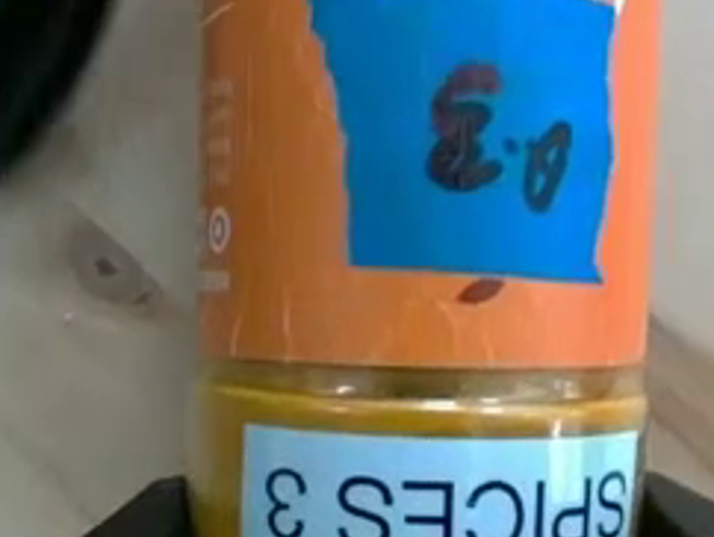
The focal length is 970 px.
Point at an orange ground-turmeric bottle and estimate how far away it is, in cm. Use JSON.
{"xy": [432, 89], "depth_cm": 7.7}
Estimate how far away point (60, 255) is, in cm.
14.1
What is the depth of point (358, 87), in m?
0.08
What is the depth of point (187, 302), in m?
0.14
